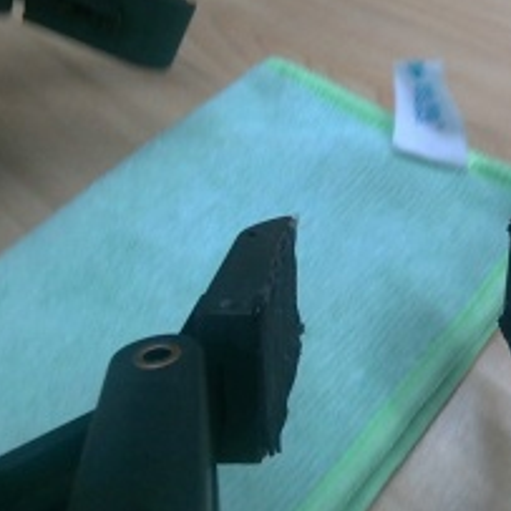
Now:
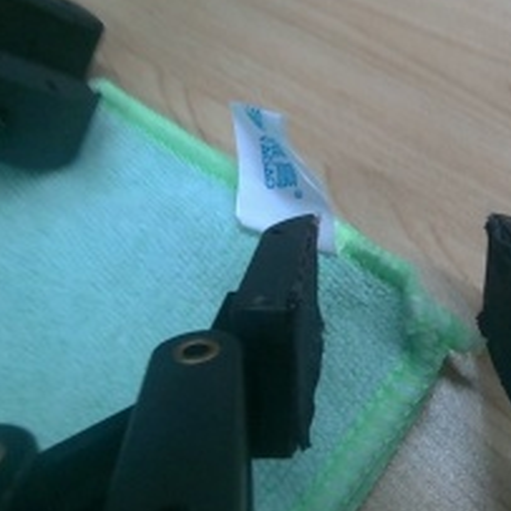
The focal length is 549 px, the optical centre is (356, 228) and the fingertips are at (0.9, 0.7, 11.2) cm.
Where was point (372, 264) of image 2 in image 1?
[497, 174]
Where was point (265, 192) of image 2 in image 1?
[415, 125]
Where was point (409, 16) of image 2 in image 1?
[500, 20]
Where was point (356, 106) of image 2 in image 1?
[464, 82]
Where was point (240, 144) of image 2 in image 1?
[398, 91]
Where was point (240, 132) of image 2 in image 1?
[399, 83]
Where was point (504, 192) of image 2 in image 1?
out of view
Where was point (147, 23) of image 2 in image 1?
[291, 24]
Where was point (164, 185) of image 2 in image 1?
[330, 126]
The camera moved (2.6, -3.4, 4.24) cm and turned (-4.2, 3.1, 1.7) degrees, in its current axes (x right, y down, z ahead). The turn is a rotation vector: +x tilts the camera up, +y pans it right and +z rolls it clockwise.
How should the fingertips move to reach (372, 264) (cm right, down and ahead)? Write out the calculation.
Same point in image 1: (497, 174)
Lens distortion: small
Without the rotation = (497, 174) rotated by (4.2, -3.1, -1.7) degrees = (465, 130)
Parallax in y = 130 - 264 = -134 px
Pixels from centre = 130 - 228 = -98 px
Depth = (focal length * move down - pixels from centre * move ahead) / parallax = (549 * (-3.4) - (-98) * 4.24) / (-134) = (-1866.6 - (-415.52)) / (-134) = -1451.08 / (-134) = 10.8 cm
Right of the camera = (x - centre x) * depth / focal length = (372 - 356) * 10.8 / 549 = 0.3 cm
Down from the camera = (y - centre y) * depth / focal length = (264 - 228) * 10.8 / 549 = 0.7 cm
Offset = (right, down, depth) - fingertips = (0.3, 0.7, 10.8) - (0.9, 0.7, 11.2) = (-0.6, 0.0, -0.4) cm
Would closing now pinch that exact spot? yes
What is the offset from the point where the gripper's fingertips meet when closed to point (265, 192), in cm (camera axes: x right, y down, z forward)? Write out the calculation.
Same point in image 1: (415, 125)
Lens distortion: small
Without the rotation = (415, 125) rotated by (4.2, -3.1, -1.7) degrees = (382, 82)
Parallax in x = 382 - 265 = 117 px
Pixels from centre = 382 - 356 = 26 px
Depth = (focal length * move right - pixels from centre * move ahead) / parallax = (549 * 2.6 - 26 * 4.24) / 117 = (1427.4 - 110.24) / 117 = 1317.16 / 117 = 11.3 cm
Right of the camera = (x - centre x) * depth / focal length = (265 - 356) * 11.3 / 549 = -1.9 cm
Down from the camera = (y - centre y) * depth / focal length = (192 - 228) * 11.3 / 549 = -0.7 cm
Offset = (right, down, depth) - fingertips = (-1.9, -0.7, 11.3) - (0.9, 0.7, 11.2) = (-2.8, -1.4, 0.1) cm
Would closing now pinch that exact spot? maybe
